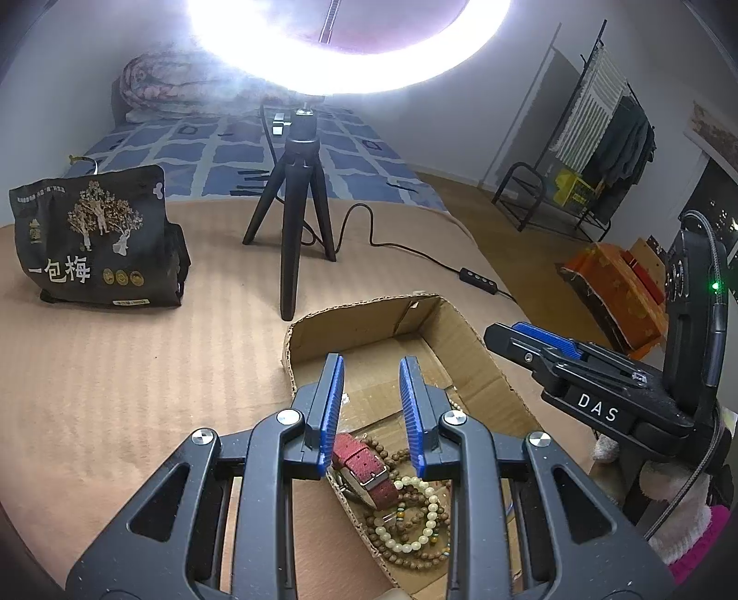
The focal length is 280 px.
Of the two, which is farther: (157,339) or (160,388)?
(157,339)

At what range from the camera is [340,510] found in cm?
17.2

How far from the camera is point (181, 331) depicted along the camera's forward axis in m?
0.234

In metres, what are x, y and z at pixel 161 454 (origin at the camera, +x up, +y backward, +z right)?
(-0.130, -0.152, -0.166)

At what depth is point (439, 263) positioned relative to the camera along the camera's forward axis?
17.27 inches

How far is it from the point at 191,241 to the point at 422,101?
60.95 inches

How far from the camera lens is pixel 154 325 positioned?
0.225 m

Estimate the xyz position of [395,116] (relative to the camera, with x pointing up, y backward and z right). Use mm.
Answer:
(995, -1393, 141)

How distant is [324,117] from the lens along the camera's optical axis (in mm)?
981

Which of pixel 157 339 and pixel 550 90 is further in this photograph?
pixel 550 90

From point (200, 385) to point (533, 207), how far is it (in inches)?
72.04

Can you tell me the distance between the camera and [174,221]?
12.91 inches

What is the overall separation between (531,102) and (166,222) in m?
2.242

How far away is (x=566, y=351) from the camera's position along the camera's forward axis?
6.32 inches

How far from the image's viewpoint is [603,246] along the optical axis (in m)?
1.222

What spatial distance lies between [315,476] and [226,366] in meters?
0.202

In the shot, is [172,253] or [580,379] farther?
[172,253]

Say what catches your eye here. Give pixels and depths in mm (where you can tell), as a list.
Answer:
- cream bead bracelet (423, 517)
- shallow brown cardboard box (466, 333): 267 mm
- red woven watch strap (364, 466): 152 mm
- brown wooden bead strings (415, 554)
